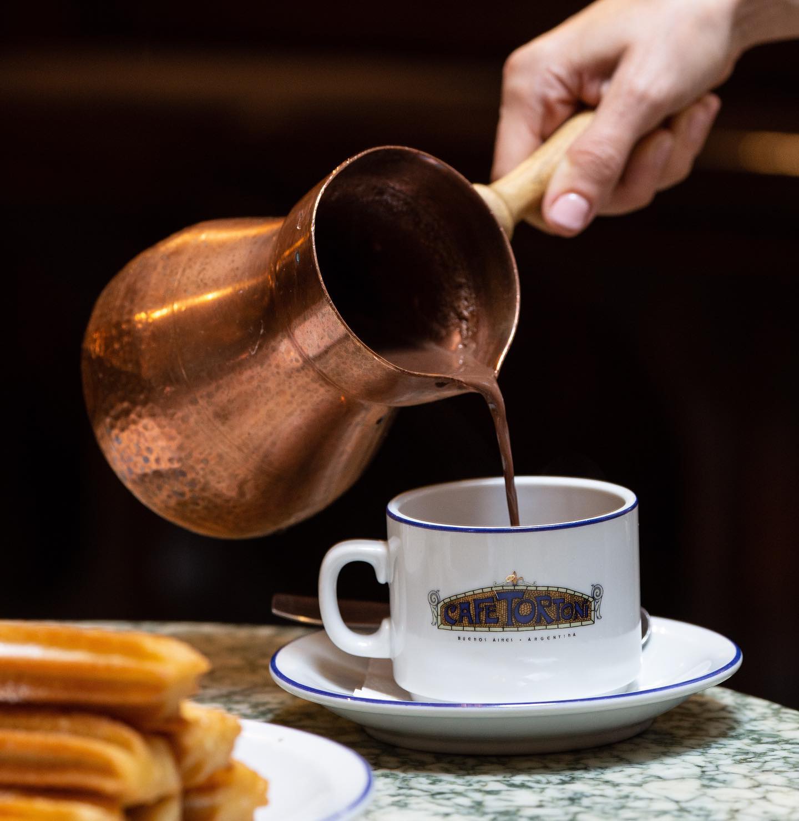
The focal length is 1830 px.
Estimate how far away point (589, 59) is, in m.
0.760
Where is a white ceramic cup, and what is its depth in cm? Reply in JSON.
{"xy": [501, 592], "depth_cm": 56.6}
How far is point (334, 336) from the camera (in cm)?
56.9
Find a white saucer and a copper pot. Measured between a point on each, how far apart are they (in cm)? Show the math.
White saucer: at (512, 721), depth ≈ 55.6 cm
Copper pot: at (293, 341), depth ≈ 58.9 cm
Gap across the image ≈ 13.5 cm
Depth gap = 58.9 - 55.6 = 3.3 cm
Total distance = √(gap across the image² + depth gap²) = √(13.5² + 3.3²) = 13.9 cm
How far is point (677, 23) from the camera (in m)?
0.727
